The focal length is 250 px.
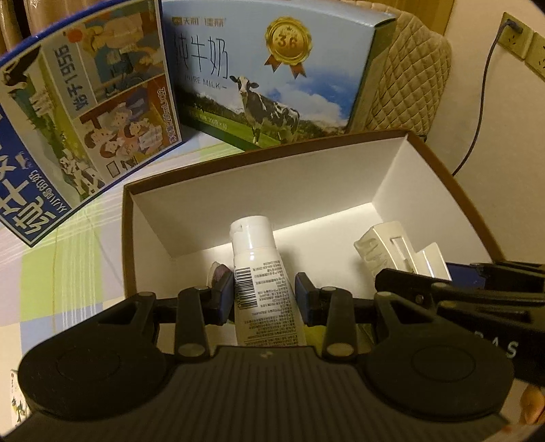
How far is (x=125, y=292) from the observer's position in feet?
0.37

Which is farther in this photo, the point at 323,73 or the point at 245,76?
the point at 245,76

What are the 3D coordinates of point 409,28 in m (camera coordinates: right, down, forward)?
(0.278, -0.366, 0.333)

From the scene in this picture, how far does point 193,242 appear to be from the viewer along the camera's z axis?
234 millimetres

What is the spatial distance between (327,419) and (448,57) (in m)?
0.69

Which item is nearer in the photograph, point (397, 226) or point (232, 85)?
point (397, 226)

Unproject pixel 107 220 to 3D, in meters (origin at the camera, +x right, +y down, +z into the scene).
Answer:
(-0.194, 0.005, 0.268)

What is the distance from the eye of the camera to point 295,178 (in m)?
0.21

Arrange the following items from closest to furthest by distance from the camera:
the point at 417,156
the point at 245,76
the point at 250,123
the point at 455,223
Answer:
the point at 455,223, the point at 417,156, the point at 245,76, the point at 250,123

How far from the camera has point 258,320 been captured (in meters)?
0.13

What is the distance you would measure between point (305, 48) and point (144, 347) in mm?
230

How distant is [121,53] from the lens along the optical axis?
0.609 feet

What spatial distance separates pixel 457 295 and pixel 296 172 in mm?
148

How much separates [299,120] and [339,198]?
9.1 centimetres

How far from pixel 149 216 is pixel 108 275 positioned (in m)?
0.12

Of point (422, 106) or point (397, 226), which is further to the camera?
point (422, 106)

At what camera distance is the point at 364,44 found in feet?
0.50

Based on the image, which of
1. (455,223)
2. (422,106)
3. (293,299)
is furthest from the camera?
(422,106)

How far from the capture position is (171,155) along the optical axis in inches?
12.96

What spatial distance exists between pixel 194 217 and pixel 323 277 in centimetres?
13.6

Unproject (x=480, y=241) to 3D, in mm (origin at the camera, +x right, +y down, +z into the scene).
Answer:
(172, 20, 150)

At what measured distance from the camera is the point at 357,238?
0.880ft

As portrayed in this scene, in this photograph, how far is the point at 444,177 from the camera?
0.18 meters
